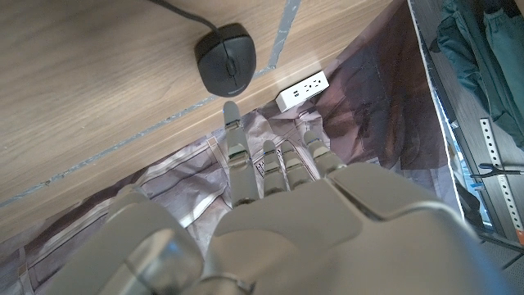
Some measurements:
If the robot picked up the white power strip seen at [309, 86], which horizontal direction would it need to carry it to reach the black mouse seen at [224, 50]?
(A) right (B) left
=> (B) left
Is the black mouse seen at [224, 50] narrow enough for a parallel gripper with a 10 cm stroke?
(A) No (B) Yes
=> (B) Yes
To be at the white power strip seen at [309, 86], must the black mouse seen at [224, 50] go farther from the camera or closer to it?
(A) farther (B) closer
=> (A) farther
